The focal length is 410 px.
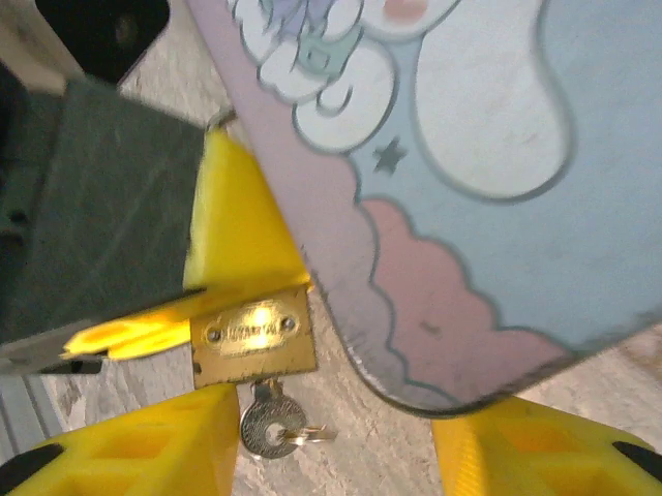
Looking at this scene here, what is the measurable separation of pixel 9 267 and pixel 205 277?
36mm

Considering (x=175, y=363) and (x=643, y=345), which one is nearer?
(x=643, y=345)

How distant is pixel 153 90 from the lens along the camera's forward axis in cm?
24.9

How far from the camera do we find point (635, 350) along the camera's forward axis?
0.102m

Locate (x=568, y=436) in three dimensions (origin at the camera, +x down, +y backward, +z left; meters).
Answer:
(0.031, -0.066, -0.039)

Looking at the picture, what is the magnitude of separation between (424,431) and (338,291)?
82 millimetres

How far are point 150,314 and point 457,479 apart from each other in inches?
2.68

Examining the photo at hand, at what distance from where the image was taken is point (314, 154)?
0.229 ft

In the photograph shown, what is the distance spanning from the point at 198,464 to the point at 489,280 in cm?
5.6

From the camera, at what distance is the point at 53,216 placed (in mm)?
76

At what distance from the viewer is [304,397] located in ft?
0.487

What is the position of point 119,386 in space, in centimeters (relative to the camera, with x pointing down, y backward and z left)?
(7.0, -20.3, 10.8)

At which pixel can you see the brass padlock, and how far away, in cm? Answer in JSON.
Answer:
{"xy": [253, 336], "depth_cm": 9.6}

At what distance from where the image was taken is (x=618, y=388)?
10.3cm

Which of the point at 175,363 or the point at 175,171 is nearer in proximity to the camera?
the point at 175,171

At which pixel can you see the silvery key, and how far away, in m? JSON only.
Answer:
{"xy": [271, 424], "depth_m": 0.095}

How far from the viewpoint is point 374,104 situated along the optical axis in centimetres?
6.3

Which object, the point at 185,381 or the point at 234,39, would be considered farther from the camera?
the point at 185,381

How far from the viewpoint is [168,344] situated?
11.6 cm

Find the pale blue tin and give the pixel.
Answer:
(486, 124)
